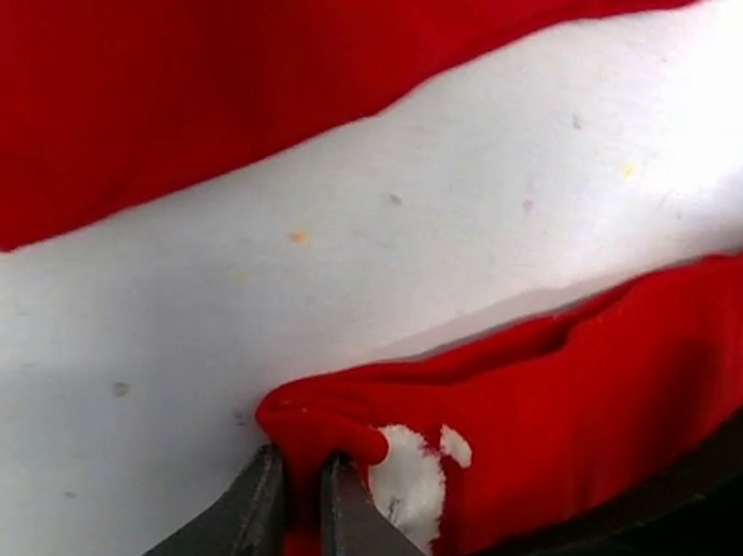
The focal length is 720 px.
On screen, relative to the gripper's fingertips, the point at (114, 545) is lower.
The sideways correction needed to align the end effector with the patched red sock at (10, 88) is 1.4 inches left.
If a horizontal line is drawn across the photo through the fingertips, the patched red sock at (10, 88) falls above it.
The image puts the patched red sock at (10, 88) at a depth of 3.7 inches.
